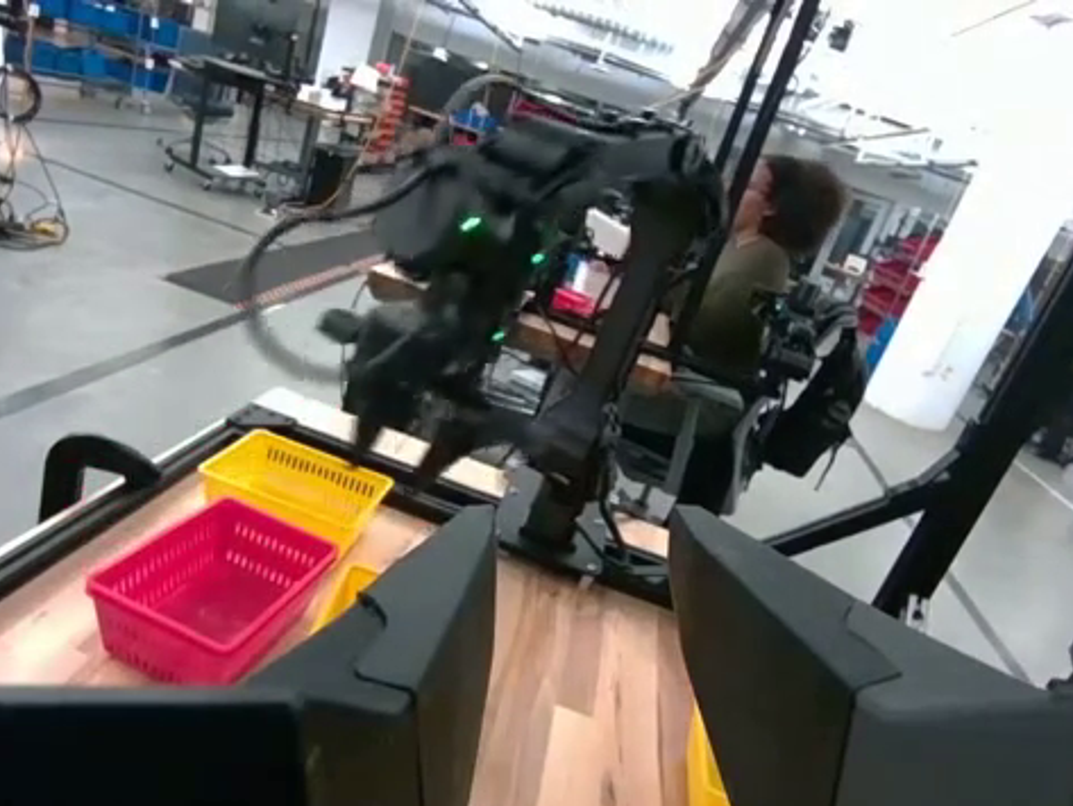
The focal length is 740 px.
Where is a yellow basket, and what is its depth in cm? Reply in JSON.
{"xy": [273, 473], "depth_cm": 74.1}
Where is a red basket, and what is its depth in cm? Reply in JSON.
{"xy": [200, 598], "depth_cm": 58.3}
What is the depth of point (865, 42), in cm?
445.9
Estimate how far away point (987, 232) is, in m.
4.39
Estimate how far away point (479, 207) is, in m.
0.46
